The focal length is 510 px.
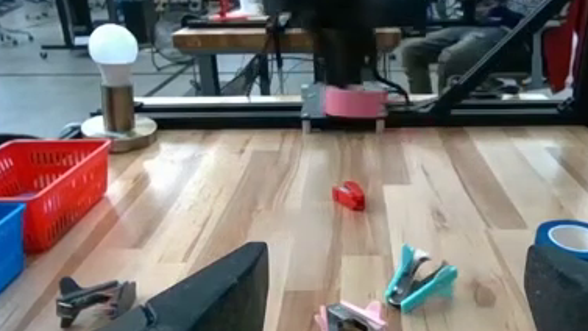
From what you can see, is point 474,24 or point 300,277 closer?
point 300,277

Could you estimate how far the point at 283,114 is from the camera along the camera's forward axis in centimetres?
77.3

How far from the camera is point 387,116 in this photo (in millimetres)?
735

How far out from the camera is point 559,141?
0.652 metres

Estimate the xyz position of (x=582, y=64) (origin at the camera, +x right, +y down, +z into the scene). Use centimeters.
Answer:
(41.2, -14.4, 68.3)

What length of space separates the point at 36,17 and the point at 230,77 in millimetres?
3871

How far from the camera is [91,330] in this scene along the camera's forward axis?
371mm

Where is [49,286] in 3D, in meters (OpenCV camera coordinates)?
(-0.194, 0.098, 0.425)

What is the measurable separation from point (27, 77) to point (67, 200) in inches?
175.09

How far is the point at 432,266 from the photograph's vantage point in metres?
0.411

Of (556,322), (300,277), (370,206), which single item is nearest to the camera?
(556,322)

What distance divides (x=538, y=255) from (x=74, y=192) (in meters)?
0.492

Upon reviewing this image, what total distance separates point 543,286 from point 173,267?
1.252 feet

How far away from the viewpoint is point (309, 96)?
791 millimetres

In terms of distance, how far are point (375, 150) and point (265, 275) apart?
1.859 ft

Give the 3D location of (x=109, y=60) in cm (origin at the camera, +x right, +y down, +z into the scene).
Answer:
(-23.0, -13.3, 68.0)

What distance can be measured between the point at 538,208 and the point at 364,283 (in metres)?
0.218

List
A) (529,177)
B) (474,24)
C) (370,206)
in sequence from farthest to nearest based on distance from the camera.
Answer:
(474,24) → (529,177) → (370,206)

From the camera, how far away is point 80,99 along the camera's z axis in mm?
3810

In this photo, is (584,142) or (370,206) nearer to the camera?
(370,206)

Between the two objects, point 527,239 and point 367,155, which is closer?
point 527,239

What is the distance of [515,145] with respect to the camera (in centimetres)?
64.9

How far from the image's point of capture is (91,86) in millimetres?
4109
